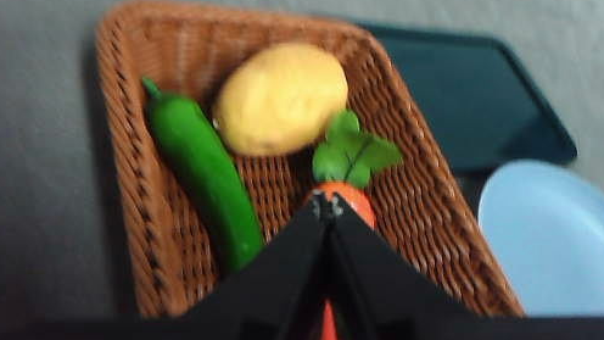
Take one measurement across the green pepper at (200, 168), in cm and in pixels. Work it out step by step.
Actual size ≈ 3.0 cm
Edges: (178, 180), (228, 154)
Size in pixels = sqrt((228 - 178)^2 + (180 - 154)^2) = 56 px
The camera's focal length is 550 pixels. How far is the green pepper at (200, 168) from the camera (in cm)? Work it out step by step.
Distance = focal length * actual size / size in pixels = 550 * 3.0 / 56 = 29.5 cm
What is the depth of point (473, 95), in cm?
52.3
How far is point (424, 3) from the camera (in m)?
0.600
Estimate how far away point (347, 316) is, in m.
0.097
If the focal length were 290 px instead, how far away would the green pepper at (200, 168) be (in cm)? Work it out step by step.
Distance = focal length * actual size / size in pixels = 290 * 3.0 / 56 = 15.5 cm
